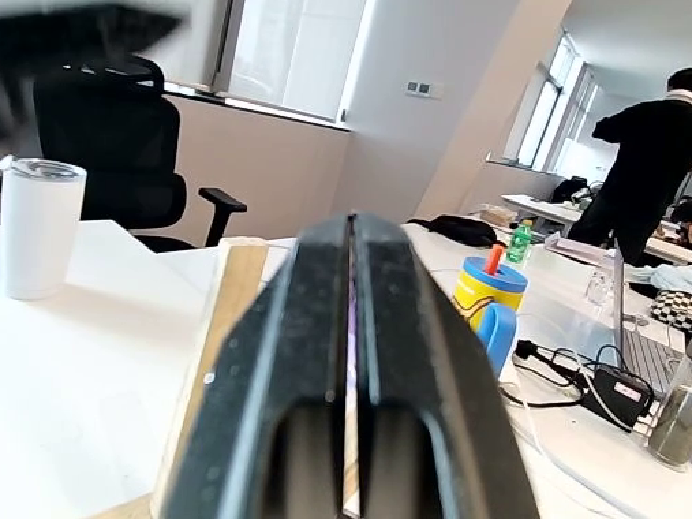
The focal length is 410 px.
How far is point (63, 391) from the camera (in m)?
0.419
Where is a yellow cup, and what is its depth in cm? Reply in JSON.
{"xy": [483, 298], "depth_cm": 50.8}
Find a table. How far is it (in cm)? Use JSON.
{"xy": [75, 369], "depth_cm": 45.1}
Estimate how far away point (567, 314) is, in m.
1.063
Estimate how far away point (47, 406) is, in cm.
39.8
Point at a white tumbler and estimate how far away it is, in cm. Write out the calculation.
Pixel: (38, 226)
Endpoints: (40, 159), (40, 298)
Span in pixels = 298 - 159 = 139 px
Actual span ≈ 18.2 cm
Depth = focal length · actual span / span in pixels = 410 · 18.2 / 139 = 53.7 cm
